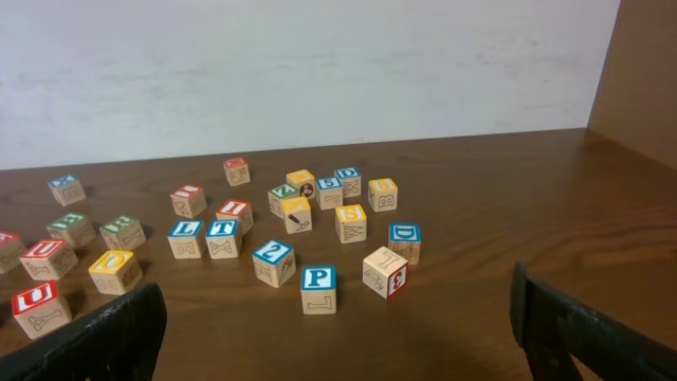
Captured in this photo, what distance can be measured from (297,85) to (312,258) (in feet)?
1.062

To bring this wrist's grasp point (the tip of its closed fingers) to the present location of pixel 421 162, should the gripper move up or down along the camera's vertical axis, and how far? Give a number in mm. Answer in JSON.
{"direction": "up", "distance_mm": 78}

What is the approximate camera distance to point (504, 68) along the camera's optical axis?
59.5 cm

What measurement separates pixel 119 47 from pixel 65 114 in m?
0.150

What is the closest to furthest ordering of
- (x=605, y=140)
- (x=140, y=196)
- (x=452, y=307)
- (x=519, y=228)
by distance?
(x=452, y=307) < (x=519, y=228) < (x=140, y=196) < (x=605, y=140)

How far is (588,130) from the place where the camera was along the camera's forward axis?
2.112 ft

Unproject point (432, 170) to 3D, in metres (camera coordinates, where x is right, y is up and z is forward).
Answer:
(0.148, 0.028, 0.526)

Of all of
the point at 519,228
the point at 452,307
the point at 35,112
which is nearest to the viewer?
the point at 452,307

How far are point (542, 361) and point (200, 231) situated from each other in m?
0.344

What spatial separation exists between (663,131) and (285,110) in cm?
59.8

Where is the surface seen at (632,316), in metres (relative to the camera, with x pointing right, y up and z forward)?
(0.250, -0.107, 0.286)

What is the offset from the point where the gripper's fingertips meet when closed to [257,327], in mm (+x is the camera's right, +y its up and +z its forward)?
(-66, -84, 198)

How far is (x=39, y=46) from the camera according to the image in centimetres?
50.4

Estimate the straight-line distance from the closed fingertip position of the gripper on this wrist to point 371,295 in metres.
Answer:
0.236

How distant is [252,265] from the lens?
361mm

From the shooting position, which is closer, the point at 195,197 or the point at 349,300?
the point at 349,300

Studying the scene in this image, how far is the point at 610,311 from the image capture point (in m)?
0.292

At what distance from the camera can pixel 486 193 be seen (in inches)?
18.32

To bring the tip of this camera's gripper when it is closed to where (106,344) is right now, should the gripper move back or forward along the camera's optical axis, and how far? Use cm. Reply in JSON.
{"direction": "back", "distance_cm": 2.6}

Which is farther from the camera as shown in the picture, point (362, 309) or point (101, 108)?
point (101, 108)

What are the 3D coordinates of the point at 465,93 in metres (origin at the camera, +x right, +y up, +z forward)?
(0.233, 0.170, 0.609)

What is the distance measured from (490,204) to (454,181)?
2.73 inches

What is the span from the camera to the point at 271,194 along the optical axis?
426 mm

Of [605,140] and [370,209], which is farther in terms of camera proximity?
[605,140]

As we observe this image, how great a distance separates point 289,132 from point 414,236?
1.128 ft

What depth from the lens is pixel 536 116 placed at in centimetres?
64.6

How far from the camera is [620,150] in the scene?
562 mm
